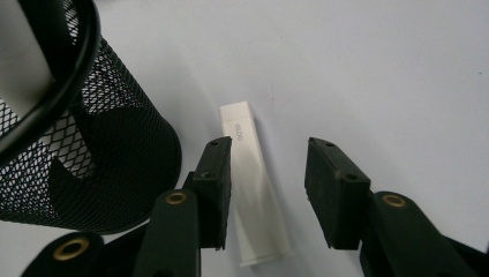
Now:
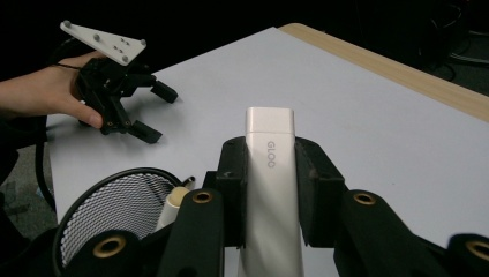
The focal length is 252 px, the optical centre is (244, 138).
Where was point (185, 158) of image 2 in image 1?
[156, 18]
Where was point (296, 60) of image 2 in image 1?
out of view
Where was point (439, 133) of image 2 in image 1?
out of view
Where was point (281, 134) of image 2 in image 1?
moved
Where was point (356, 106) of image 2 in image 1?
out of view
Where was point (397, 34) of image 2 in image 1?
out of view
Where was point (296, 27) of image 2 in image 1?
out of view
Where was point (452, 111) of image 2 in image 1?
out of view
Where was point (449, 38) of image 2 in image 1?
out of view
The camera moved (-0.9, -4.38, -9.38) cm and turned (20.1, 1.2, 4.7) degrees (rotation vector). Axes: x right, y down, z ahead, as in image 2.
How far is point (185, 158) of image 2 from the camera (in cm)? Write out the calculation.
Same point in image 1: (156, 18)
Lens distortion: small
Corrected for the turn = (156, 18) rotated by (-20.1, -1.2, -4.7) degrees = (153, 121)
Parallax in y = 121 − 158 = -37 px
Pixels from centre = 121 − 138 = -17 px
Depth = (focal length × move down − pixels from centre × move ahead) / parallax = (252 × (-4.38) − (-17) × (-9.38)) / (-37) = (-1103.76 − 159.46) / (-37) = -1263.22 / (-37) = 34.1 cm
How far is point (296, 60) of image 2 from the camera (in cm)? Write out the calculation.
Same point in image 1: out of view, so can't triangulate
Estimated depth ≈ 48.0 cm
